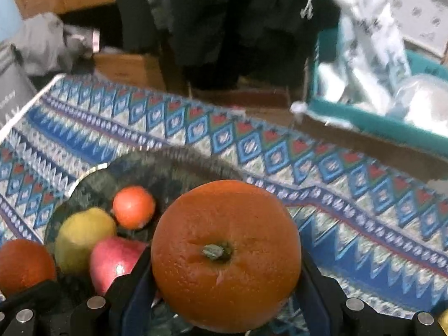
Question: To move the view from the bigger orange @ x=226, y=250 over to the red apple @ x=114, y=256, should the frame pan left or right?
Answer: Left.

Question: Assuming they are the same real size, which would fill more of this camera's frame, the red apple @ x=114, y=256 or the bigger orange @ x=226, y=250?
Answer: The bigger orange.

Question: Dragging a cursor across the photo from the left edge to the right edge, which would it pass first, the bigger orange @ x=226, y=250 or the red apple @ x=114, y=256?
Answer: The red apple.

